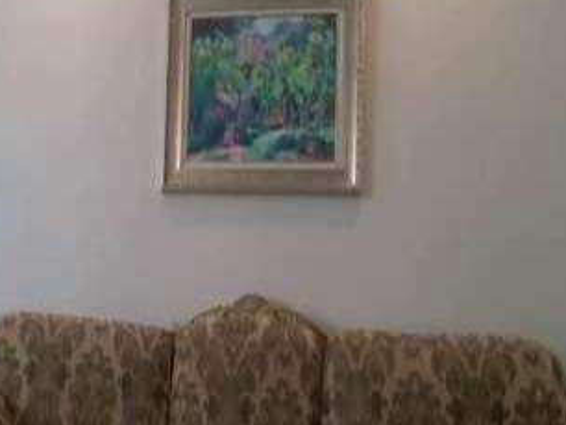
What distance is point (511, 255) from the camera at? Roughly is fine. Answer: about 232 centimetres
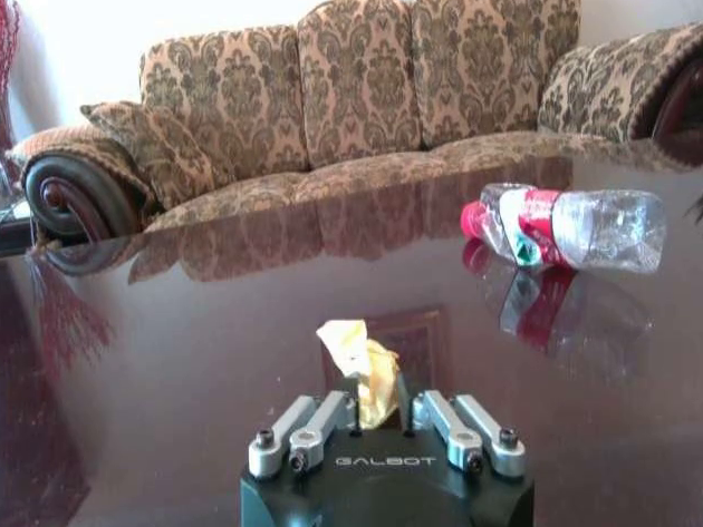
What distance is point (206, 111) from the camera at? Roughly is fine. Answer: about 163 centimetres
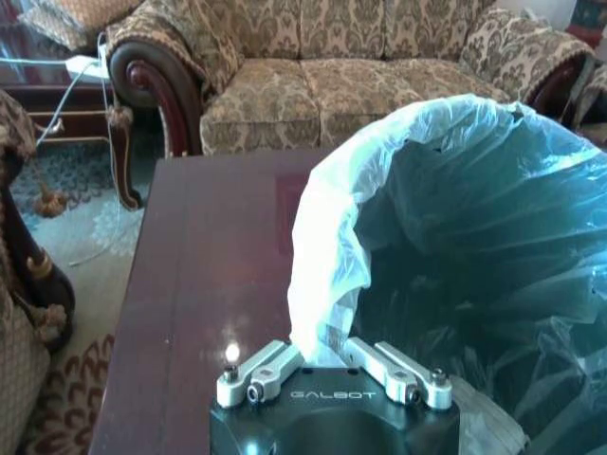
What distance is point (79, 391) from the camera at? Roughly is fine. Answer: about 102 centimetres
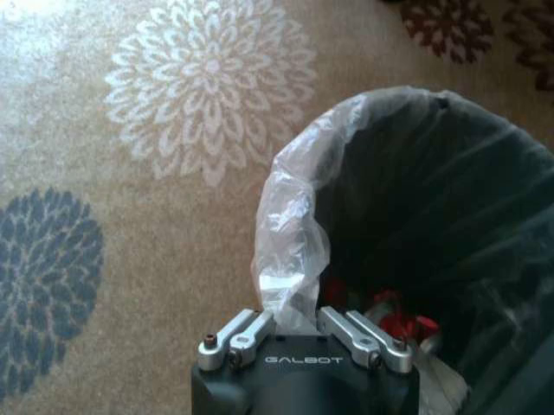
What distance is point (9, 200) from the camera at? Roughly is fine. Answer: about 54 centimetres
